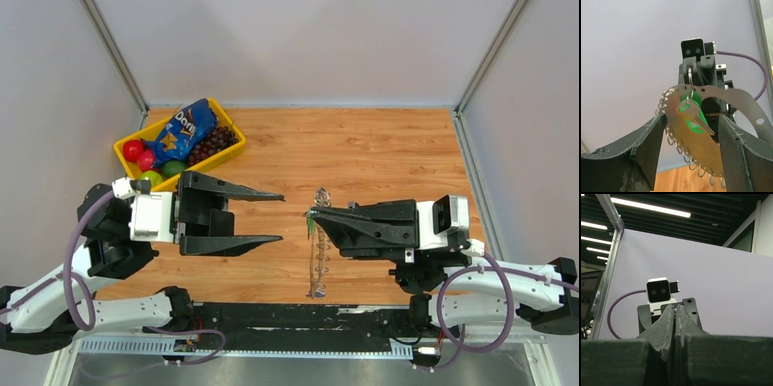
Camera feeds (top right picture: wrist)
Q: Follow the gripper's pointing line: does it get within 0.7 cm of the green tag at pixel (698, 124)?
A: no
